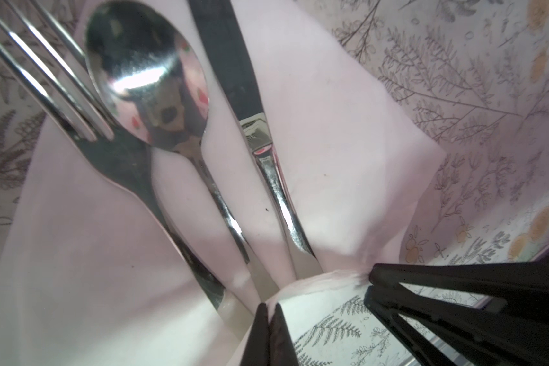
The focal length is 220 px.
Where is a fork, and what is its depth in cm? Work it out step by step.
Location: (117, 154)
Edges: (105, 178), (144, 143)
Size in pixels = √((144 - 105)² + (178 - 143)²) = 52 px
Actual size ≈ 2.0 cm
Distance = focal length × actual size / size in pixels = 220 × 2.0 / 52 = 8.5 cm
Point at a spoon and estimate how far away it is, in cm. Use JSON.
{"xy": [142, 64], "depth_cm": 7.8}
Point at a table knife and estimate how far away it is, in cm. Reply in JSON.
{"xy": [215, 20], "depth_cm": 8.4}
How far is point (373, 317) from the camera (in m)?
0.169
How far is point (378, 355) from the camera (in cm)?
18.4
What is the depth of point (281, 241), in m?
0.118
